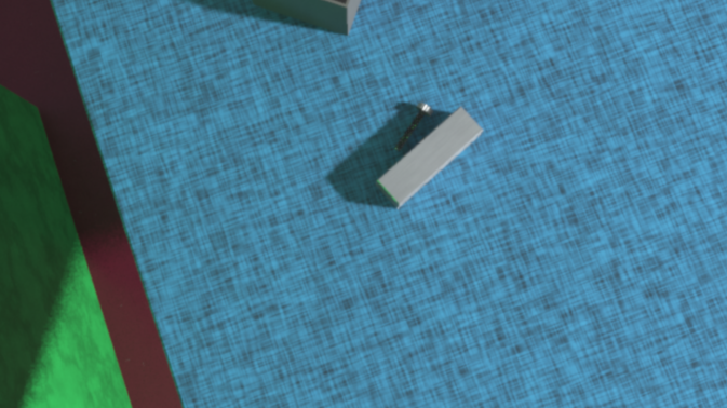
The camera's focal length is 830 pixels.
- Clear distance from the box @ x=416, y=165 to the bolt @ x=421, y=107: 0.6 cm
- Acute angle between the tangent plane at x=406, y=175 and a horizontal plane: 0°
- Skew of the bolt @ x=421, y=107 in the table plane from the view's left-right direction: 56°
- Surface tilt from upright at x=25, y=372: 0°
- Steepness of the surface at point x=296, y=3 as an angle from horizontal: 90°
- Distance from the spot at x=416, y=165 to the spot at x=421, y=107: 4.5 cm
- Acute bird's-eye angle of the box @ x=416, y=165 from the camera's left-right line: 42°
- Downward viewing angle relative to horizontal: 83°
